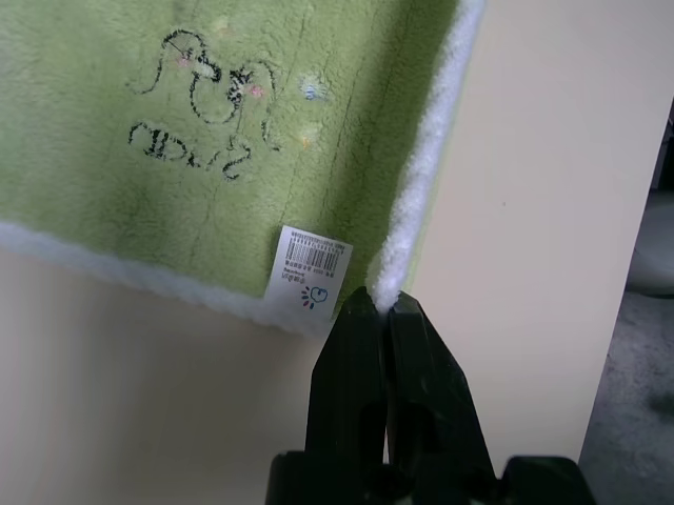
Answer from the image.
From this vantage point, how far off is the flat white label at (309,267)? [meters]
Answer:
0.133 meters
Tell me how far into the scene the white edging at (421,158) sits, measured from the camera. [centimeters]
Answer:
10.8 centimeters
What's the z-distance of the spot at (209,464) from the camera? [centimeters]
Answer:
15.1 centimeters
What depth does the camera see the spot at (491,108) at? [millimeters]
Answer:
168 millimeters
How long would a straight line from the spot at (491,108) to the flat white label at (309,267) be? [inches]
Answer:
4.0 inches
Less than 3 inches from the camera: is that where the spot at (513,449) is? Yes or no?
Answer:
no
